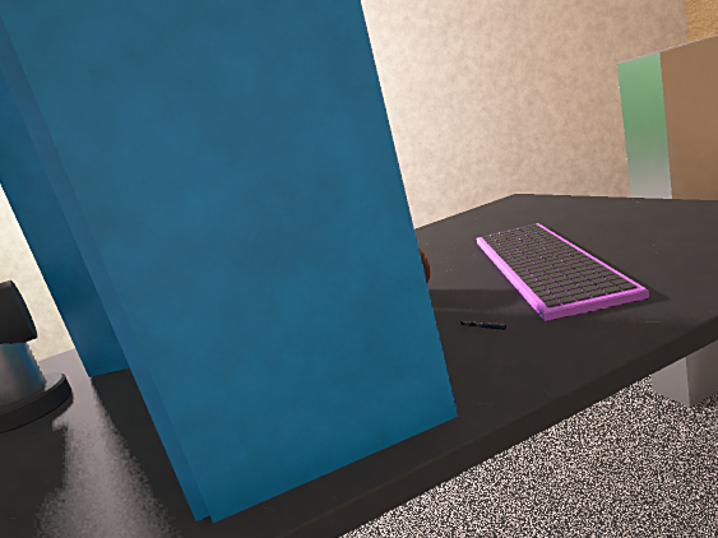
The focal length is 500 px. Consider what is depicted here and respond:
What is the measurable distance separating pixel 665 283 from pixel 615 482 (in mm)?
959

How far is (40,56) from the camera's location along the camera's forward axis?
1.121ft

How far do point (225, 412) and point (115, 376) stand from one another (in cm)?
53.9

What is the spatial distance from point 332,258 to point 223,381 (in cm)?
13.9

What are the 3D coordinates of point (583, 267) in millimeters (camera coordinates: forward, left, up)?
(746, -331, 3)

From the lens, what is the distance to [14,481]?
1.983 ft

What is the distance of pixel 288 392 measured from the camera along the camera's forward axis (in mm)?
441

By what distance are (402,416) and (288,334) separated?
0.466 feet

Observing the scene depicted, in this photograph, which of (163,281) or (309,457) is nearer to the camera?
(163,281)

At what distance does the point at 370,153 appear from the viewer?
425 mm

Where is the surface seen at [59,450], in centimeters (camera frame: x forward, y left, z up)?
(65.2, 39.5, -24.0)

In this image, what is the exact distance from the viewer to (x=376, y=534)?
4.631ft

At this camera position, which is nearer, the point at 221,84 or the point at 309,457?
the point at 221,84

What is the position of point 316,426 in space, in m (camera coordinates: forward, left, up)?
(0.456, 0.039, -0.144)

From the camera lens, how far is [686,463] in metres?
1.379

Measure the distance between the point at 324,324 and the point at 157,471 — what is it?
279mm

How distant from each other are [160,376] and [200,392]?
0.116 feet

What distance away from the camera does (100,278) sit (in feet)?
1.265

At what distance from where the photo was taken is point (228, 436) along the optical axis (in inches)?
17.00

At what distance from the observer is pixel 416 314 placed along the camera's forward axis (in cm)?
46.6
